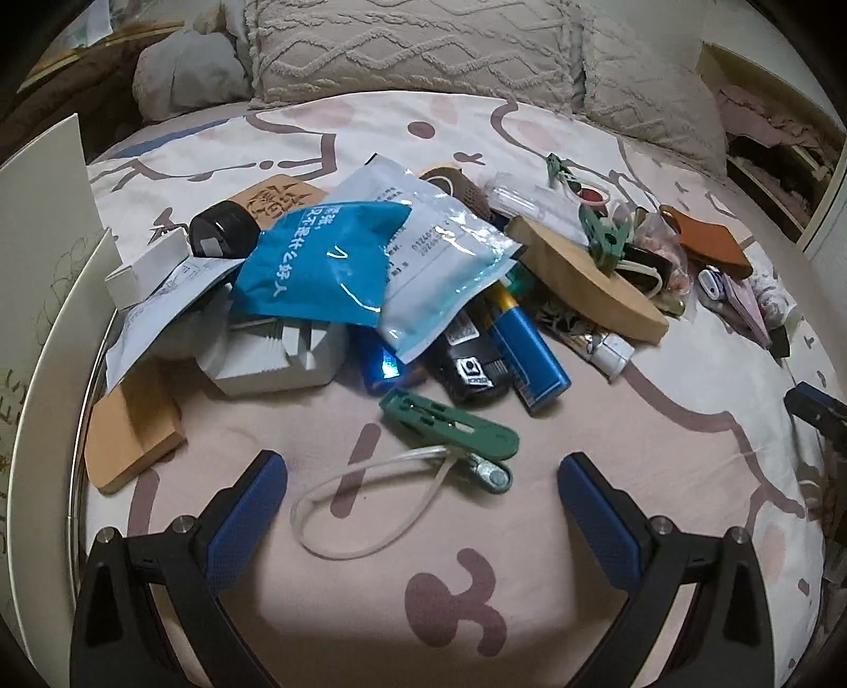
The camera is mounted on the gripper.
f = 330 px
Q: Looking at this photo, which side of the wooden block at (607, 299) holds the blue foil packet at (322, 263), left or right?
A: left
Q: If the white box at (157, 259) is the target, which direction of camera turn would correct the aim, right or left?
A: left
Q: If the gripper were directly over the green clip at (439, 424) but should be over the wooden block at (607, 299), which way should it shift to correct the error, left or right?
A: right
